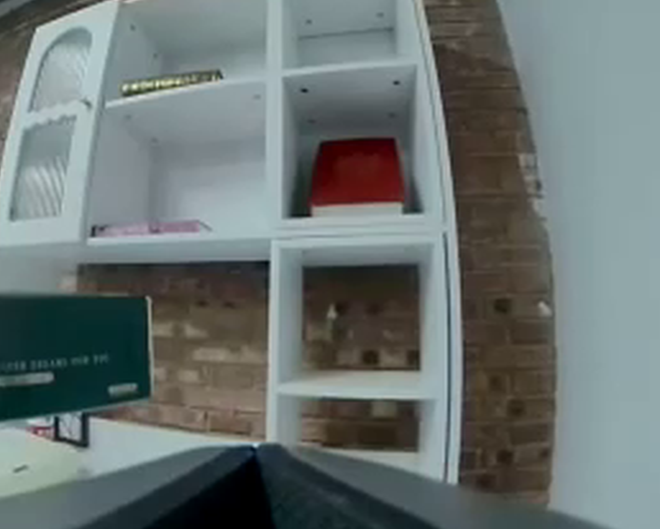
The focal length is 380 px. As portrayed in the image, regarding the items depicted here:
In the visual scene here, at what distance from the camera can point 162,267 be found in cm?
99.2

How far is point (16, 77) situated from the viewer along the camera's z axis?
1187 mm

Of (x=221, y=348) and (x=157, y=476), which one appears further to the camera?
(x=221, y=348)

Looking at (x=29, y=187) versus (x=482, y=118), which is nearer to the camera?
(x=29, y=187)

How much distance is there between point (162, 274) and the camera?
0.99 metres

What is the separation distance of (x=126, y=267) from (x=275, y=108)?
649 mm

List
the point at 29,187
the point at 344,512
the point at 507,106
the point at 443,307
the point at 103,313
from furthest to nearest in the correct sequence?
the point at 507,106
the point at 29,187
the point at 443,307
the point at 103,313
the point at 344,512

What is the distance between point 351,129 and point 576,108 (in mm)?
502

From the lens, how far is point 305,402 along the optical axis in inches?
35.35

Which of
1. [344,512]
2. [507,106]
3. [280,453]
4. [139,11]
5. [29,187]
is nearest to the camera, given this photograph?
[344,512]

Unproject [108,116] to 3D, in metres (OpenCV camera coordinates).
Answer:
(-0.497, -0.346, 0.754)

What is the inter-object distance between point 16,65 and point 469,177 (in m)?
1.81

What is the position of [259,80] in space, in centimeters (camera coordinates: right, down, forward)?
(-12.9, -36.4, 70.6)

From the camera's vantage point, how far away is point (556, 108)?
839 millimetres

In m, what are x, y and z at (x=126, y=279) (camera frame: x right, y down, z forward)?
(-0.574, 0.047, 0.997)

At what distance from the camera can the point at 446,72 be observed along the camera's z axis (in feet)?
3.33

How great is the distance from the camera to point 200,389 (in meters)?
0.94

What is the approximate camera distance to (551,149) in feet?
2.91

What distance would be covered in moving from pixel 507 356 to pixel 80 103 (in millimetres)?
1150

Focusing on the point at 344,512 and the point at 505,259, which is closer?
the point at 344,512

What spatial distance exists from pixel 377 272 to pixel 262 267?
287 mm

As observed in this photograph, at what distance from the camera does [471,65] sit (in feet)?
3.32

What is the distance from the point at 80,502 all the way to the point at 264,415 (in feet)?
3.03
